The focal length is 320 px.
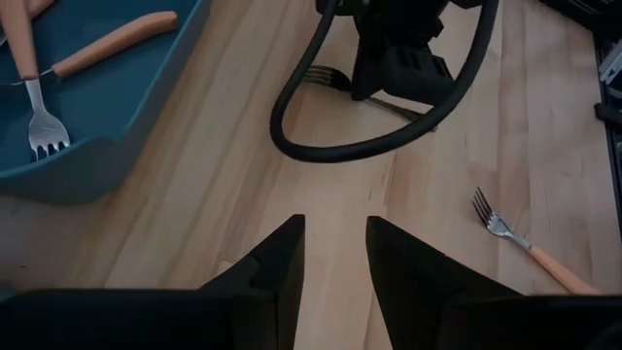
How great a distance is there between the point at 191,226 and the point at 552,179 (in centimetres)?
42.9

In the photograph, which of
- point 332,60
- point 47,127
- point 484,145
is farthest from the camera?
point 484,145

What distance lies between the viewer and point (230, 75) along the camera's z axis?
30.3cm

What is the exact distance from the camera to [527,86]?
0.440 meters

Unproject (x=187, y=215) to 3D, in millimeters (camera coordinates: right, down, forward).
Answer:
(-101, 30, 251)

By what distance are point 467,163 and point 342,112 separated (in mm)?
159

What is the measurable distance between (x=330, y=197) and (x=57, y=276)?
8.41 inches

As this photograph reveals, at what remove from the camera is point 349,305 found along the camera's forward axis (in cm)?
26.8

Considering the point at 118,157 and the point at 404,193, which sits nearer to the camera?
the point at 118,157

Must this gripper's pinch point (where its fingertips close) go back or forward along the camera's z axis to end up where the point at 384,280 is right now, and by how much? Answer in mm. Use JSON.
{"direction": "back", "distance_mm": 22}

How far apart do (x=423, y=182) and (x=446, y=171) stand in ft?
0.119

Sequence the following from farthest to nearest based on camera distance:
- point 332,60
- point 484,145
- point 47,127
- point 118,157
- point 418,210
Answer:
point 484,145 → point 332,60 → point 418,210 → point 47,127 → point 118,157

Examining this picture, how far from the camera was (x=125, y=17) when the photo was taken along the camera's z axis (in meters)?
0.283

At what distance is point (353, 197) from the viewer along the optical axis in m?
0.301

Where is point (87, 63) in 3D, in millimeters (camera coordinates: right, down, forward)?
(-185, -94, 256)

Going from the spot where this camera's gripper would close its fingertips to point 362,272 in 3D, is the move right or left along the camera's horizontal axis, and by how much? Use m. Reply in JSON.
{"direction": "right", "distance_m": 0.034}

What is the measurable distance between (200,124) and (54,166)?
148 millimetres

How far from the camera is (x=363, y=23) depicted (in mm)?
283

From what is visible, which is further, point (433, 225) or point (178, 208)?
point (433, 225)

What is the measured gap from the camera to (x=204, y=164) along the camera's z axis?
0.268 meters

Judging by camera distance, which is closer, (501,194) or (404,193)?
(404,193)

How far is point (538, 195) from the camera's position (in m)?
0.380

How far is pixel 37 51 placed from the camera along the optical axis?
251mm

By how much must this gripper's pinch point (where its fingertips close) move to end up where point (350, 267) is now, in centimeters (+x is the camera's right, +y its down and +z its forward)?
(2.3, 6.0, 17.0)

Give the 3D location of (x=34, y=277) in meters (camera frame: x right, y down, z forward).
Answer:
(-0.187, 0.067, 0.210)

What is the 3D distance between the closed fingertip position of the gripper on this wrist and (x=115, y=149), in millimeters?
149

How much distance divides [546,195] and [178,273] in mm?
420
